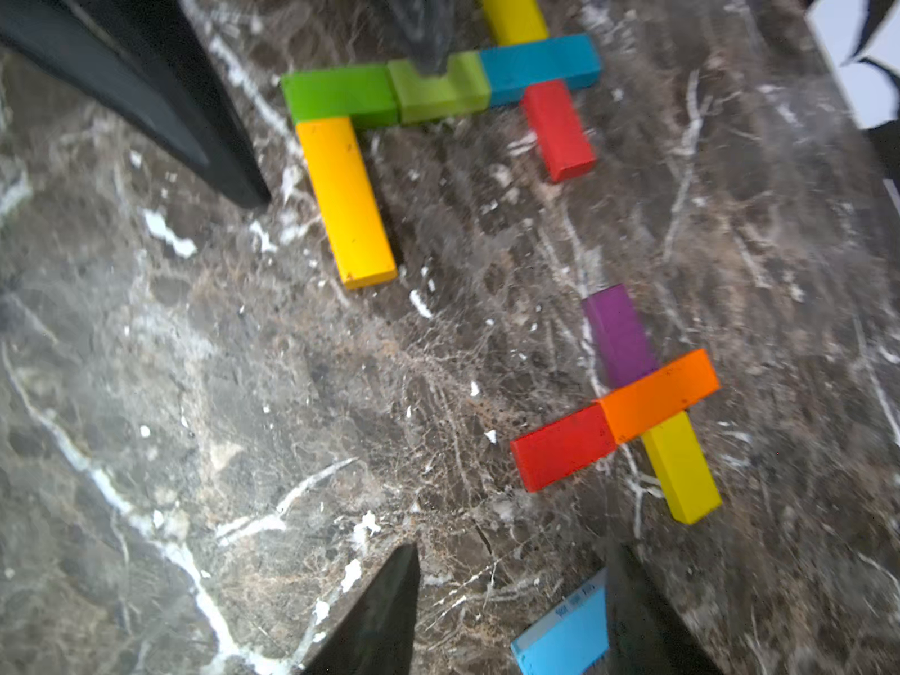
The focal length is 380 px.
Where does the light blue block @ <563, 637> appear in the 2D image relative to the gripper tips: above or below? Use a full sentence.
In the 2D image, the light blue block @ <563, 637> is below the gripper tips.
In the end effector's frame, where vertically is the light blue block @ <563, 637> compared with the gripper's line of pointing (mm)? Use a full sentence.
The TCP, moving up or down in the tool frame to center on the light blue block @ <563, 637>, needs to go 138 mm down.
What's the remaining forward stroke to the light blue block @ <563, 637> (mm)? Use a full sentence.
The remaining forward travel before the fingers are even with the light blue block @ <563, 637> is 58 mm.
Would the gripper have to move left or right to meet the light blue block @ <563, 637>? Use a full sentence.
Relative to the end effector, the light blue block @ <563, 637> falls on the right.
